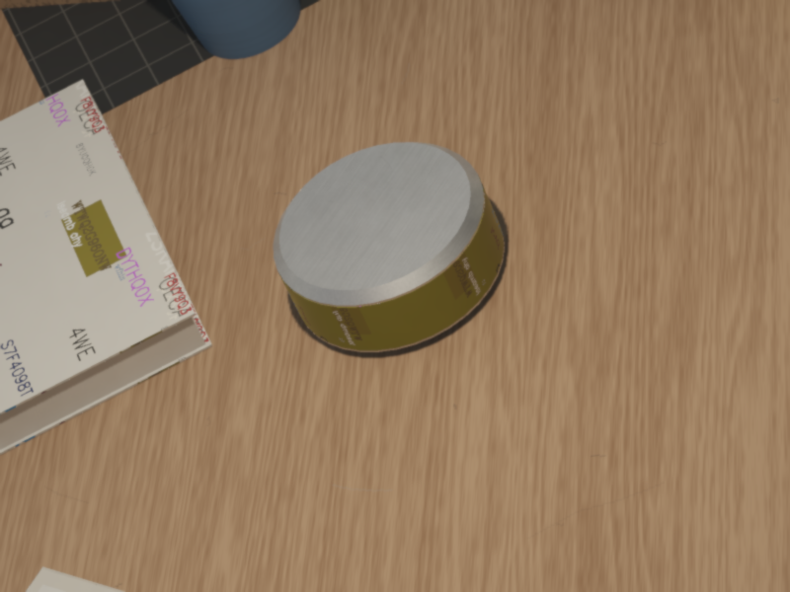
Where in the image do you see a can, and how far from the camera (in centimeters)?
(389, 247), 113.6 centimeters

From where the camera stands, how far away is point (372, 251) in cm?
113.7

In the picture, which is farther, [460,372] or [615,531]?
[460,372]

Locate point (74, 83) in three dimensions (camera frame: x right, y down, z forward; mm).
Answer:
(-140, -93, 1323)

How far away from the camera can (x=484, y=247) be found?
1140mm

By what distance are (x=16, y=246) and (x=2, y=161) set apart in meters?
0.06

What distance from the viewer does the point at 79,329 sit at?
3.883ft

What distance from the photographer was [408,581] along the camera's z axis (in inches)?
42.06

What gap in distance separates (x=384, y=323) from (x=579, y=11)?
190 millimetres

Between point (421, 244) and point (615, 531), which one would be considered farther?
point (421, 244)

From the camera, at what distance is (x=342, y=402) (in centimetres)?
113.9

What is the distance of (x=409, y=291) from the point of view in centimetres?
112.3

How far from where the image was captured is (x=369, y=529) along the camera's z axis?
1.09 metres

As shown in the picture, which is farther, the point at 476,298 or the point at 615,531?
the point at 476,298

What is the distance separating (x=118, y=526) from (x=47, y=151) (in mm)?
202

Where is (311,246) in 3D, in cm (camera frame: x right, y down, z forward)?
(-3.2, -1.9, 115.0)

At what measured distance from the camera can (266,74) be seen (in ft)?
4.22

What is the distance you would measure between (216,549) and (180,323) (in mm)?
105
